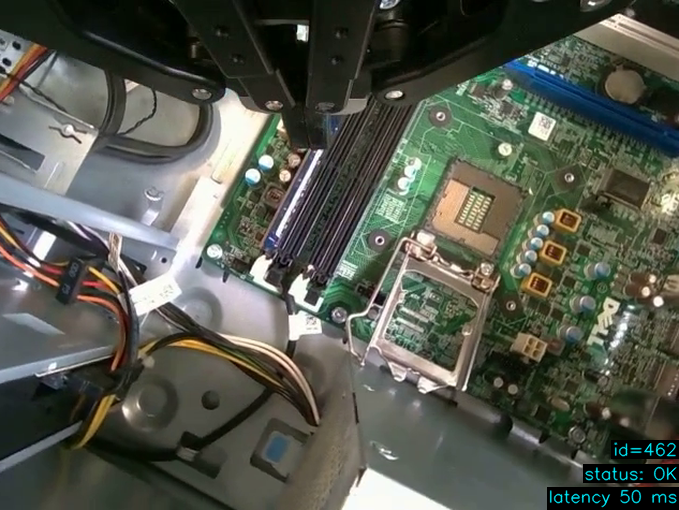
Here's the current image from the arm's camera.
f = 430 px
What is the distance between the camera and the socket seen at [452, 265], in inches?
8.3 in

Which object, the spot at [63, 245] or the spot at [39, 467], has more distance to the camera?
the spot at [63, 245]

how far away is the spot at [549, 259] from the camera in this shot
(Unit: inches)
8.2 in

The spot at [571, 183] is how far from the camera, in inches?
8.7 in

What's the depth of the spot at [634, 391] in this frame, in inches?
8.3 in

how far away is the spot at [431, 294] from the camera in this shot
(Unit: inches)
8.5 in

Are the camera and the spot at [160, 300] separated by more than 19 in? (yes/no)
no

